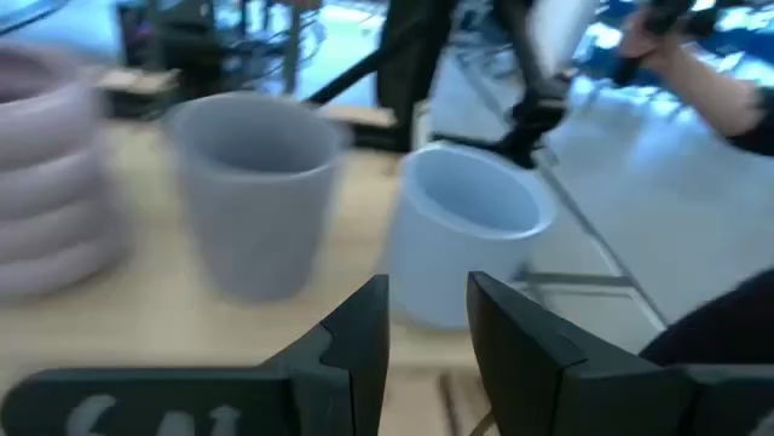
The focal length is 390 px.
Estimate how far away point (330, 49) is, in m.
2.847
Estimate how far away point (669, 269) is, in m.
1.964
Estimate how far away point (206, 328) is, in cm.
21.5
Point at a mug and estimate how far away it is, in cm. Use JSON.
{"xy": [474, 210], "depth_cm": 25.9}
